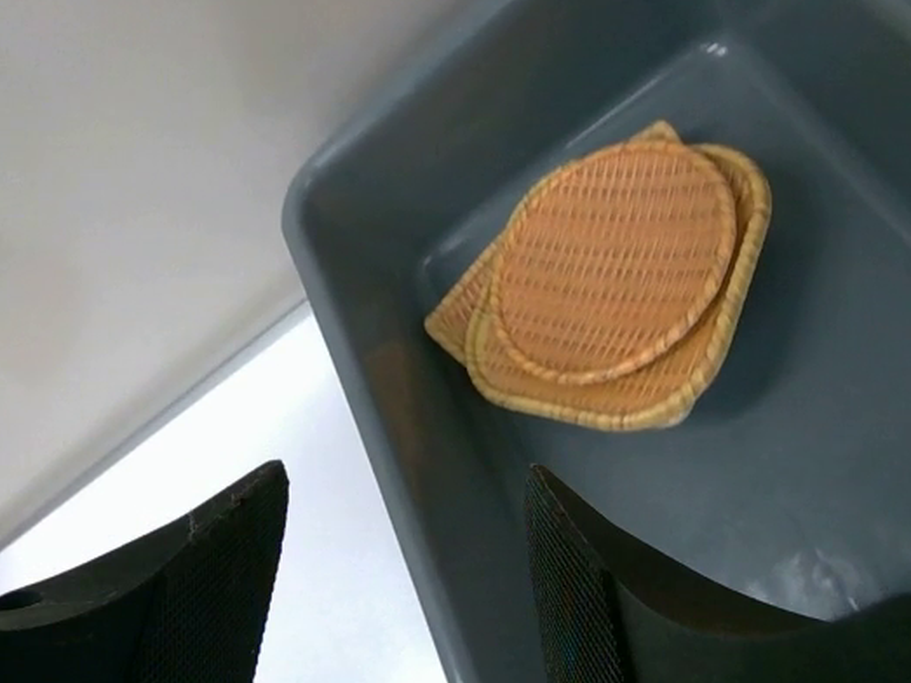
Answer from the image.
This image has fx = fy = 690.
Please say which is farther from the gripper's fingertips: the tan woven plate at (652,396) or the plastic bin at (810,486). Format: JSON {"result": "plastic bin"}
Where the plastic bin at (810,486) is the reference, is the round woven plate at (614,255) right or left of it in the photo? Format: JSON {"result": "left"}
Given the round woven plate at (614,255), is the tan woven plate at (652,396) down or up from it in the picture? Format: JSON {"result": "down"}
